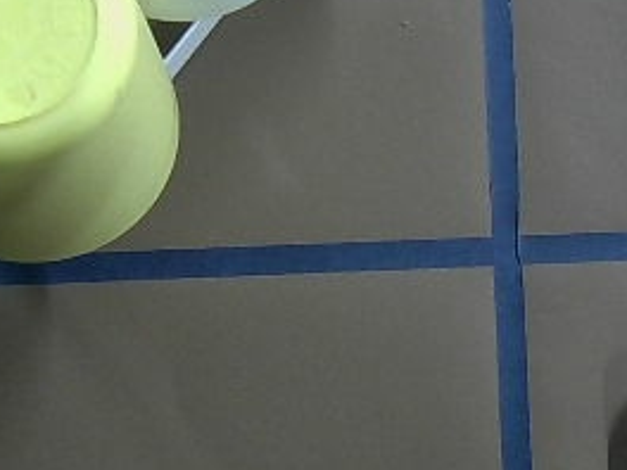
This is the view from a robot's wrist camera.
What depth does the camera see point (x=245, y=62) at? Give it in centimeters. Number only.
38
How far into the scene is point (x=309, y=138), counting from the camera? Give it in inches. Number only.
15
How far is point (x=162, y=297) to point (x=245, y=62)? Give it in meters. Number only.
0.08
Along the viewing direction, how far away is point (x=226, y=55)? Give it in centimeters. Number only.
38
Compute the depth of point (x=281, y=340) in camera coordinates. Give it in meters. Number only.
0.37
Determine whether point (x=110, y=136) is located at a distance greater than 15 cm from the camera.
Yes.
